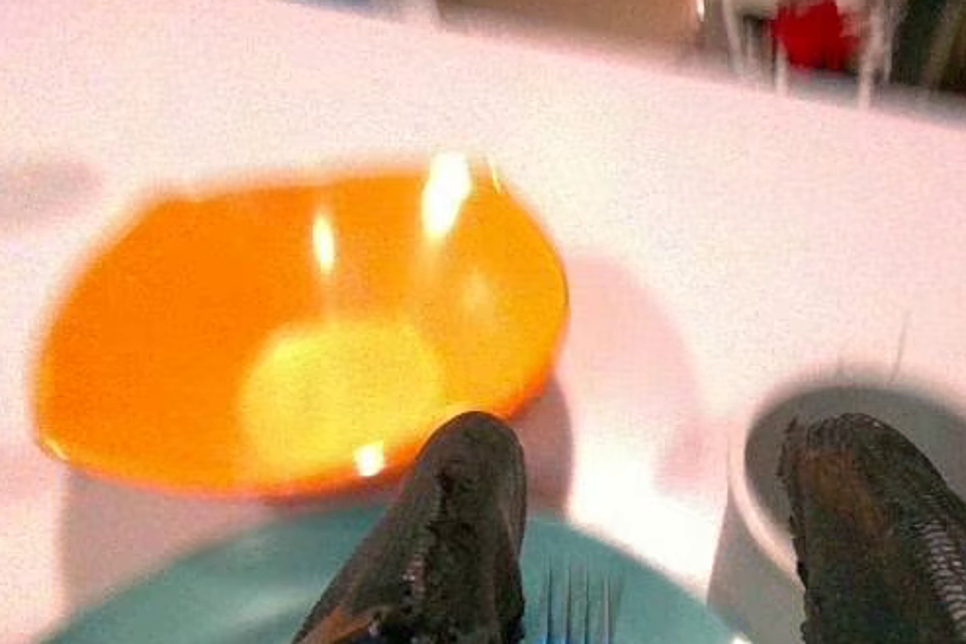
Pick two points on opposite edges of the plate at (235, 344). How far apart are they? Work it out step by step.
Actual size ≈ 17.4 cm
Edges: (35, 375), (565, 294)
Size in the image = √((565 − 35)² + (375 − 294)²) = 536 px
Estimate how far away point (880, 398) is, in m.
0.23
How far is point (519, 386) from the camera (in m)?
0.25
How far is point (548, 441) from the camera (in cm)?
30.8
